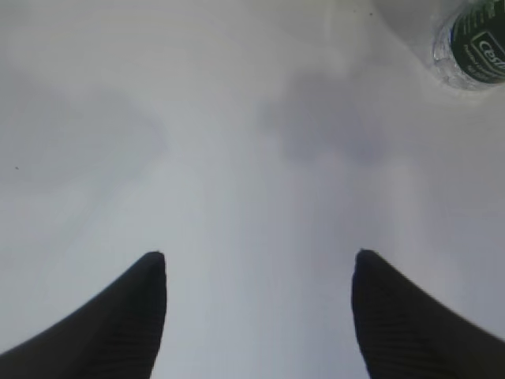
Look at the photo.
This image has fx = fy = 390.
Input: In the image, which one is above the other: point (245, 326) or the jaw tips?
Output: The jaw tips.
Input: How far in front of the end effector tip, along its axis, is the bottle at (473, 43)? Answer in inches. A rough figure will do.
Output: 6 inches.
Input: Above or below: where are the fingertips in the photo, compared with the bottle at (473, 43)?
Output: Below.
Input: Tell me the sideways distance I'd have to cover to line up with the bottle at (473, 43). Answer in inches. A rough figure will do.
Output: Right by 5 inches.
